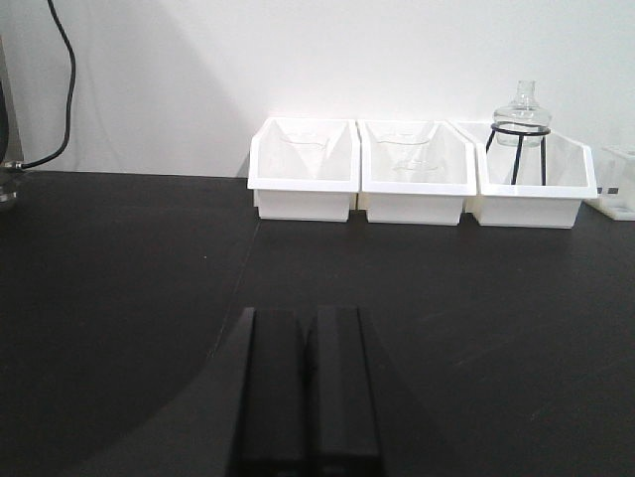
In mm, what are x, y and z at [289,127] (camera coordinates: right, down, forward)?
(-29, -150, 838)

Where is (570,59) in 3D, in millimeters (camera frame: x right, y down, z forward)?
(426, -253, 803)

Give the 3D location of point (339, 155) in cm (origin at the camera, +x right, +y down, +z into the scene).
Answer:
(5.4, -9.8, 79.9)

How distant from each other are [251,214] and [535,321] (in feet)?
1.302

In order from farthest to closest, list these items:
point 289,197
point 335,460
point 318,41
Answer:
point 318,41 > point 289,197 > point 335,460

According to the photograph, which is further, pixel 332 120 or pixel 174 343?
pixel 332 120

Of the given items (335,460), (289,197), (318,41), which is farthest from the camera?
(318,41)

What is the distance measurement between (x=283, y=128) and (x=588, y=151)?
0.458 metres

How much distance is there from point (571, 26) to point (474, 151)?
30.1 cm

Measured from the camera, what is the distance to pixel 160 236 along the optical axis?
0.631 metres

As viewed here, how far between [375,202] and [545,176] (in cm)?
27.7

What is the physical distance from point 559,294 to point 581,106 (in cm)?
45.5

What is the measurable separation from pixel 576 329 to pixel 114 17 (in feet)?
2.536

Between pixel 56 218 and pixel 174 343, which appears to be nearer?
pixel 174 343

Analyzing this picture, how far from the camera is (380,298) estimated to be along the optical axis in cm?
50.0

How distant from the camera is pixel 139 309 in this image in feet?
1.540

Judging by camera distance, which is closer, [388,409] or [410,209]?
[388,409]

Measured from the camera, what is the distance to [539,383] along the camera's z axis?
15.23 inches

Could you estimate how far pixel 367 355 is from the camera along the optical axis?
95 mm

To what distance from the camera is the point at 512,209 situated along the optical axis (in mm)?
674

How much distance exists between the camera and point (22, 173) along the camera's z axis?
0.855m

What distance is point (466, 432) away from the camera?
33.7 centimetres

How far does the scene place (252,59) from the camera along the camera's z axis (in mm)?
812
